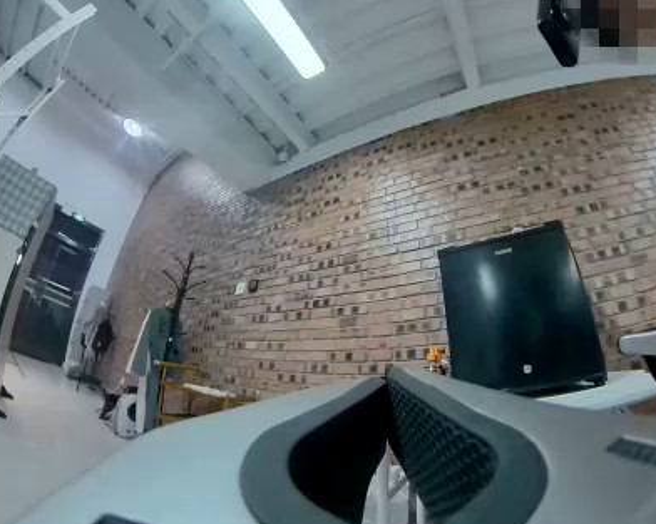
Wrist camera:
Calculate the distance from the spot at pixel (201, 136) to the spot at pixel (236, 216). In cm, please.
Looks like 78.1 cm.
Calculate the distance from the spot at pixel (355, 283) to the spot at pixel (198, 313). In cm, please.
Looks like 152.8 cm.
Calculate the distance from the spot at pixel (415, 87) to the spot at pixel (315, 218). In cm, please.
Looks like 135.8 cm.
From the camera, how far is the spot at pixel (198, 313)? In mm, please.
About 2147 mm from the camera.
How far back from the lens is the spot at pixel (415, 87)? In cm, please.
Depth: 171.3 cm.
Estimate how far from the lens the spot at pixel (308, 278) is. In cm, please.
I'd estimate 158.6 cm.
